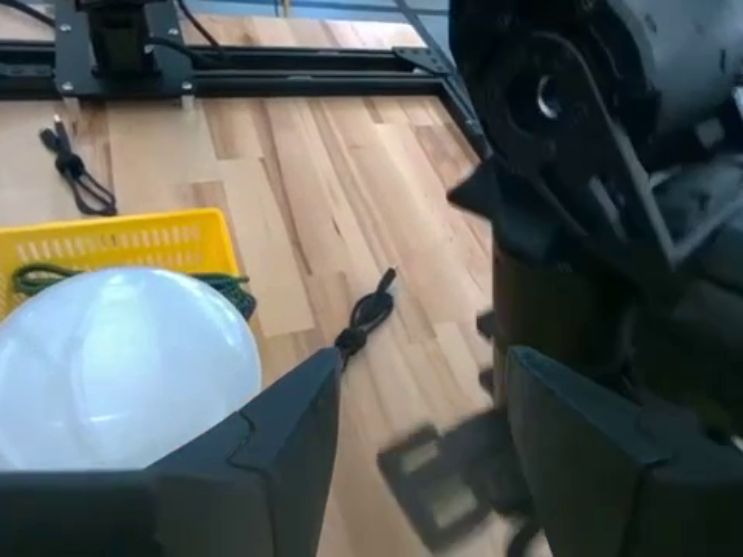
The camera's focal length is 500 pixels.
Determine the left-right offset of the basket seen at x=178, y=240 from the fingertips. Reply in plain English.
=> Lining my fingers up with the basket seen at x=178, y=240 takes a sideways move of 16.3 cm to the left.
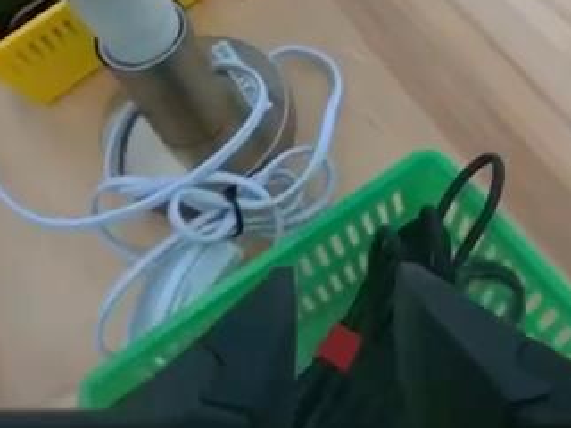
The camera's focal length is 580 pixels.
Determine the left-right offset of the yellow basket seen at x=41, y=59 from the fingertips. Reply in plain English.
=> Lining my fingers up with the yellow basket seen at x=41, y=59 takes a sideways move of 14.2 cm to the left.
